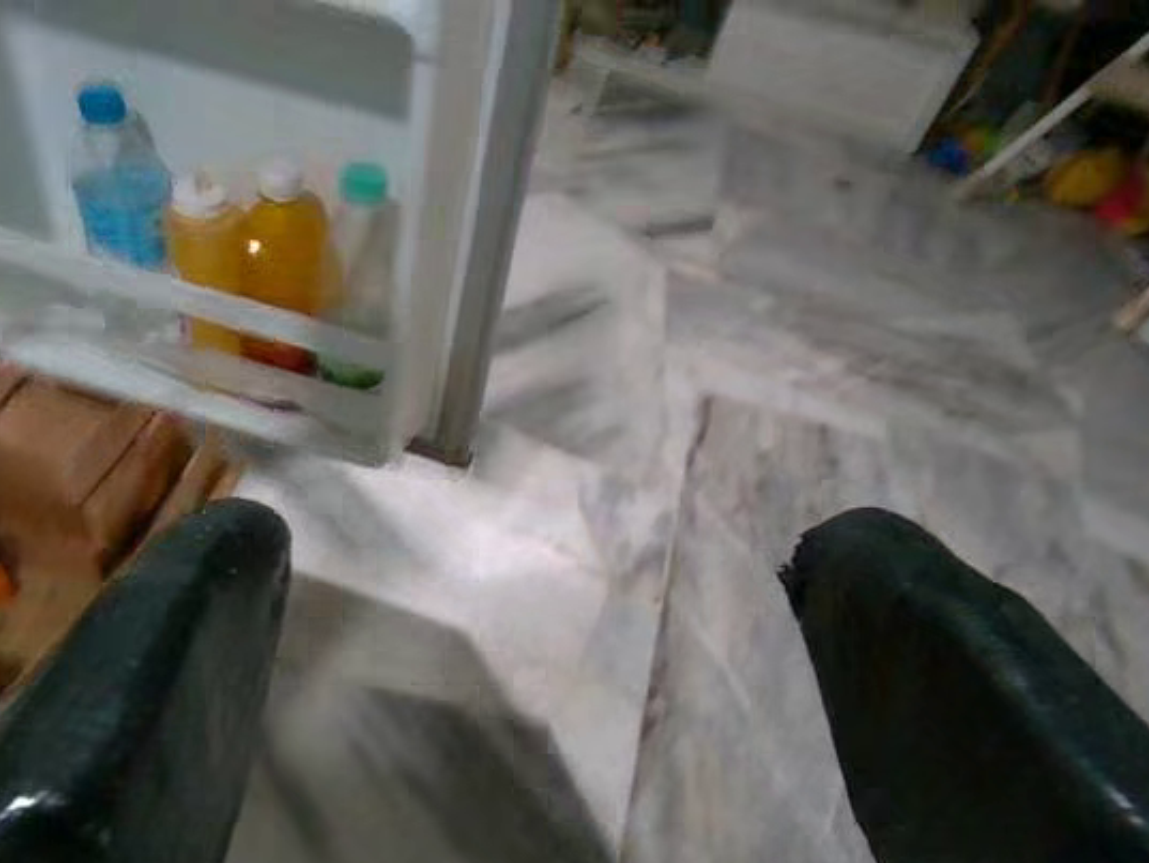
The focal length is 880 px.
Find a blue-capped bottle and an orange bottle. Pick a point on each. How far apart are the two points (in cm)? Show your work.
Blue-capped bottle: pixel (120, 176), depth: about 56.0 cm
Orange bottle: pixel (287, 266), depth: about 58.0 cm
Difference across the image: about 11.6 cm
Depth difference = 58.0 - 56.0 = 2.0 cm
Total distance = sqrt(difference across the image^2 + depth difference^2) = sqrt(11.6^2 + 2.0^2) = 11.8 cm
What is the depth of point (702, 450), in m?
1.250
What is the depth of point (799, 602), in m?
0.105
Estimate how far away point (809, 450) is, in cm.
130.0
